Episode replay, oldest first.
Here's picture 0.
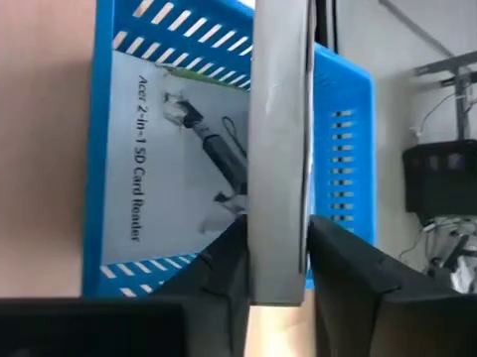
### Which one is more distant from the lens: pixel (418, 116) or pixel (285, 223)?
pixel (418, 116)

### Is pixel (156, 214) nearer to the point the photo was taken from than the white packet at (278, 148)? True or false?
false

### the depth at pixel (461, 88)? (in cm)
224.9 cm

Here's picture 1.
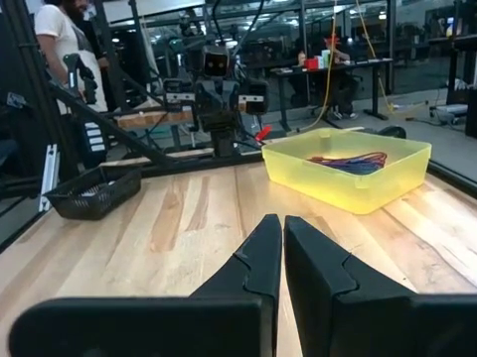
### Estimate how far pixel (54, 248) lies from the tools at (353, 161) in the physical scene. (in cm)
52.3 cm

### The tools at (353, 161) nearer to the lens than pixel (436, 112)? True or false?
true

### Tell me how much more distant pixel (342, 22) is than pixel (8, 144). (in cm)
100.0 cm

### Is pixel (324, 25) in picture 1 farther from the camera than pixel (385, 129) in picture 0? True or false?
true

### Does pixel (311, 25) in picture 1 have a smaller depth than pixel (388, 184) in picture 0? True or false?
false

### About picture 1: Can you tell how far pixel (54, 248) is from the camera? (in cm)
50.4 cm

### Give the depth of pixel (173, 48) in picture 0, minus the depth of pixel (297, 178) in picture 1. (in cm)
-43.4 cm

